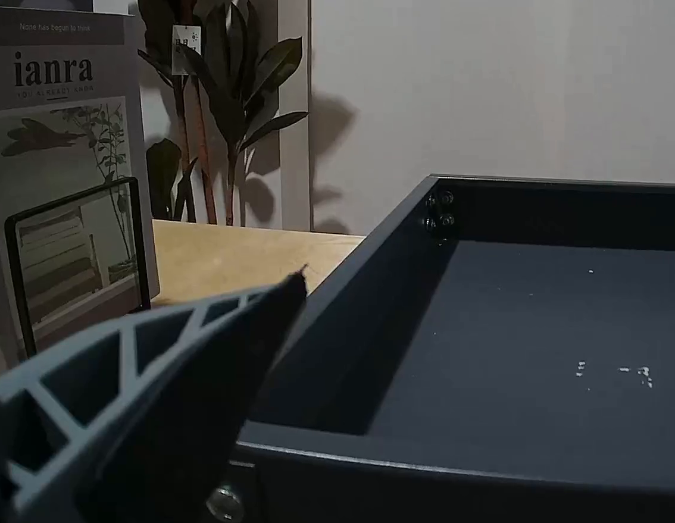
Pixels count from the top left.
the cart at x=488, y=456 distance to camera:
15.7 centimetres
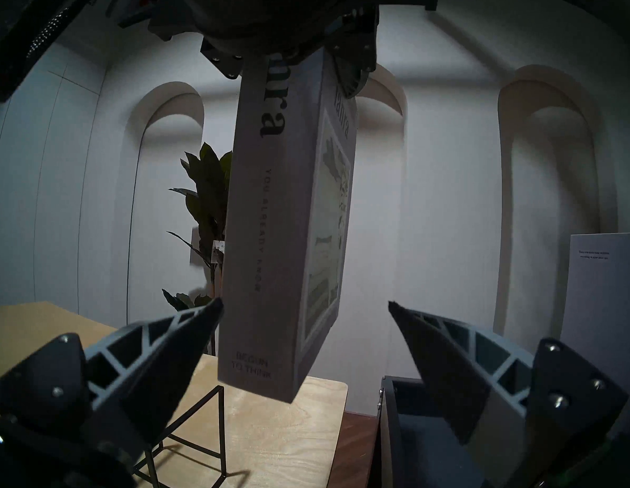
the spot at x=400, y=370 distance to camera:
131.9 centimetres
